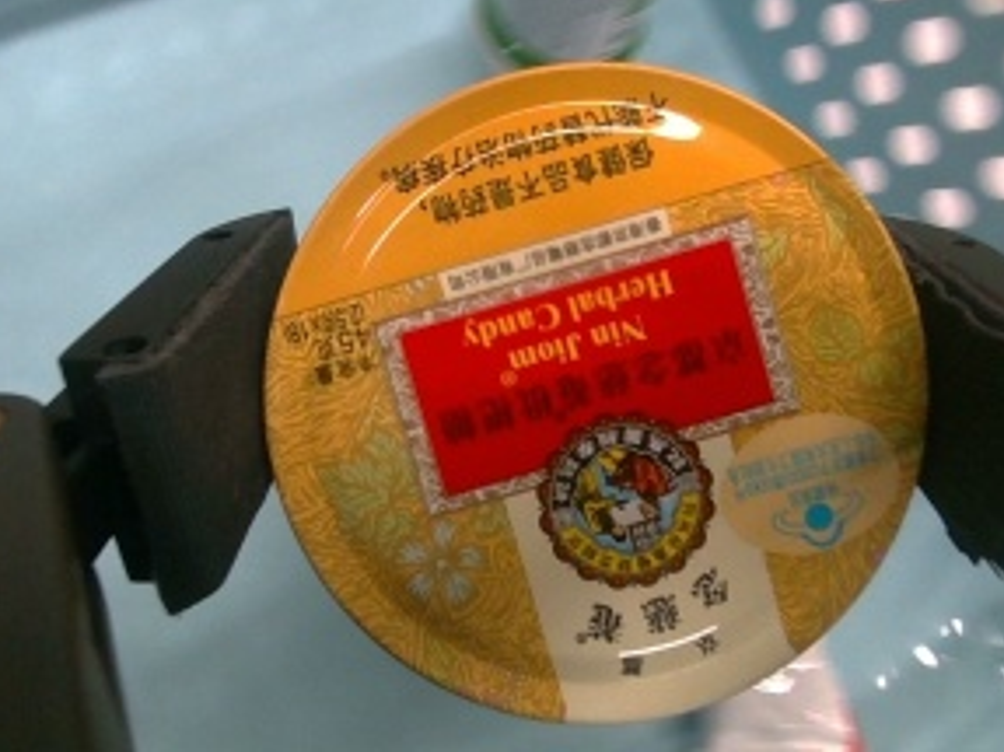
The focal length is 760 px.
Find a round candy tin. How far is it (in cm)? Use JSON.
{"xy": [596, 358], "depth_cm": 7.3}
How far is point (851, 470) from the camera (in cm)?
7.4
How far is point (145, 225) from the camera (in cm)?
16.4
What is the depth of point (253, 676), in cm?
15.1
